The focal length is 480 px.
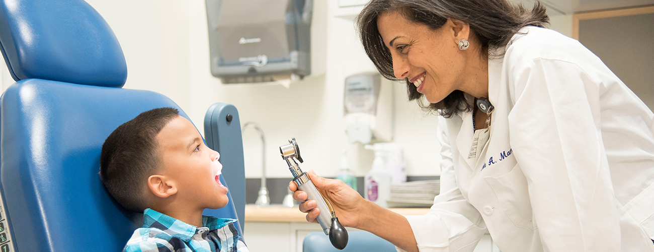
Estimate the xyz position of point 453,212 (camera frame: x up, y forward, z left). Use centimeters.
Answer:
(-22, 125, -33)

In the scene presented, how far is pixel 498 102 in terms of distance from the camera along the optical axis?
39.4 inches

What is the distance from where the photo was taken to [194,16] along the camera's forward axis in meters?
2.59

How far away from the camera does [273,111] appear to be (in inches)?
97.0

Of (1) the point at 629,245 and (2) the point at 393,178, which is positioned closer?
(1) the point at 629,245

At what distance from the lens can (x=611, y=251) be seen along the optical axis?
799 millimetres

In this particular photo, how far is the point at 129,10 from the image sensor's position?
2.19 m

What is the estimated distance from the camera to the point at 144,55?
226cm

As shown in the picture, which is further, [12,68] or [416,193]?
[416,193]

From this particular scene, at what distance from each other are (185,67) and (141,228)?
1.88 metres

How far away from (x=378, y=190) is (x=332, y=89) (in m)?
0.58

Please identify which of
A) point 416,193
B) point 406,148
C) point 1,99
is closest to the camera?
point 1,99

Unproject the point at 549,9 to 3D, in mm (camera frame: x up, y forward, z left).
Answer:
(489, 2037, -939)

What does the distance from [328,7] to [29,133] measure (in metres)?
1.82

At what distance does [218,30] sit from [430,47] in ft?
4.73

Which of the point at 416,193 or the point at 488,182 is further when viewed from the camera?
the point at 416,193

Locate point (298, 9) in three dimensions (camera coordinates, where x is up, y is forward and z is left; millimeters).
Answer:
(523, 2180, 128)

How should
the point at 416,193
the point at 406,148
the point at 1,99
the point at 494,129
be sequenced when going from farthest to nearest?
the point at 406,148 → the point at 416,193 → the point at 494,129 → the point at 1,99

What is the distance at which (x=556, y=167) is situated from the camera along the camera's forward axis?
816 millimetres

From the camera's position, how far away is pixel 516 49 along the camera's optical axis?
92 cm

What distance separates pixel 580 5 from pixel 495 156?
4.29 ft

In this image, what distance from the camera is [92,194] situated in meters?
0.83

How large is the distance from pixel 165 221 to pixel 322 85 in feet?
5.26
